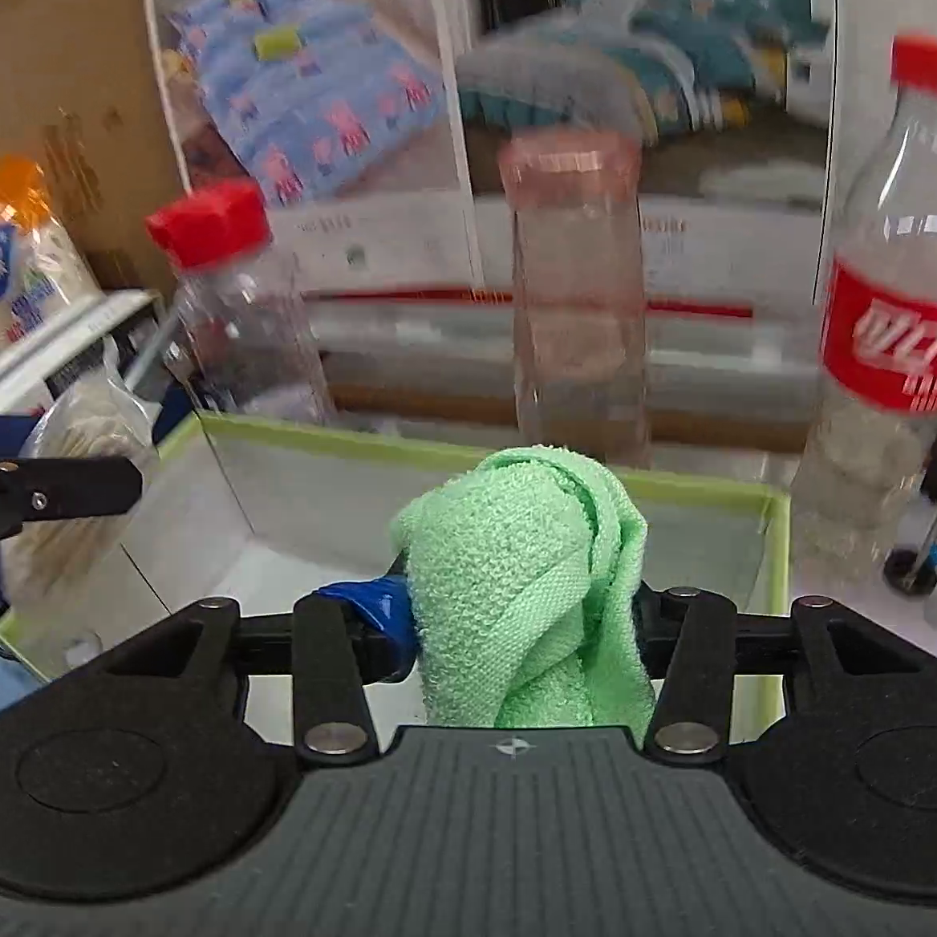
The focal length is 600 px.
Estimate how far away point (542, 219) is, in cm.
20.7
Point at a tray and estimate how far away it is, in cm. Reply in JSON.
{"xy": [776, 537], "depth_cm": 17.6}
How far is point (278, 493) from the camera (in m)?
0.284
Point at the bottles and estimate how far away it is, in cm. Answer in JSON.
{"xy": [575, 295], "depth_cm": 22.1}
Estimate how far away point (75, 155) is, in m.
0.371
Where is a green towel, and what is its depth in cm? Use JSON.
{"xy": [528, 584], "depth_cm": 10.2}
